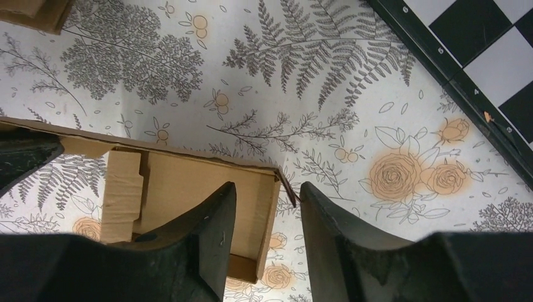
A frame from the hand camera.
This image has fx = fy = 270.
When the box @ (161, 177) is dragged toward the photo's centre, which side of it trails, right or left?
left
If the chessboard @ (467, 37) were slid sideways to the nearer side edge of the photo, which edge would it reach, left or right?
right
